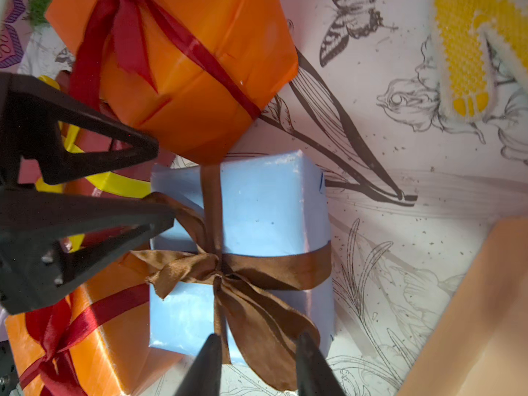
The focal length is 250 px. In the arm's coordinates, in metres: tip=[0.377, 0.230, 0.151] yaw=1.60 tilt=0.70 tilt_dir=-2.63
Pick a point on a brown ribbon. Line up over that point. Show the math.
Brown ribbon: at (265, 324)
Spot straight below the gripper: (290, 316)
Error right in the picture ≈ -0.013 m
Error up in the picture ≈ -0.005 m
Picture right, in the arm's axes = (cos(yaw), sin(yaw)) = (cos(1.60), sin(1.60)) = (-0.029, 1.000)
Picture up, in the arm's axes = (-sin(yaw), cos(yaw)) = (-1.000, -0.029)
Move = error right × picture right + error up × picture up = -0.013 × (-0.029, 1.000) + (-0.005) × (-1.000, -0.029) = (0.005, -0.013) m
New position = tip + move = (0.377, 0.230) + (0.005, -0.013) = (0.382, 0.217) m
Distance to move = √(0.005² + (-0.013)²) = 0.014 m
Lined up before moving (within 0.02 m)? 0.014 < 0.02, so yes
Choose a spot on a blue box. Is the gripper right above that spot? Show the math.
Blue box: at (275, 201)
Spot straight below the gripper: (290, 316)
Error right in the picture ≈ -0.011 m
Error up in the picture ≈ 0.063 m
Picture right, in the arm's axes = (cos(yaw), sin(yaw)) = (cos(1.60), sin(1.60)) = (-0.029, 1.000)
Picture up, in the arm's axes = (-sin(yaw), cos(yaw)) = (-1.000, -0.029)
Move = error right × picture right + error up × picture up = -0.011 × (-0.029, 1.000) + 0.063 × (-1.000, -0.029) = (-0.063, -0.013) m
New position = tip + move = (0.377, 0.230) + (-0.063, -0.013) = (0.314, 0.217) m
Distance to move = √((-0.063)² + (-0.013)²) = 0.064 m
Lined up (within 0.02 m)? 0.064 ≥ 0.02, so no
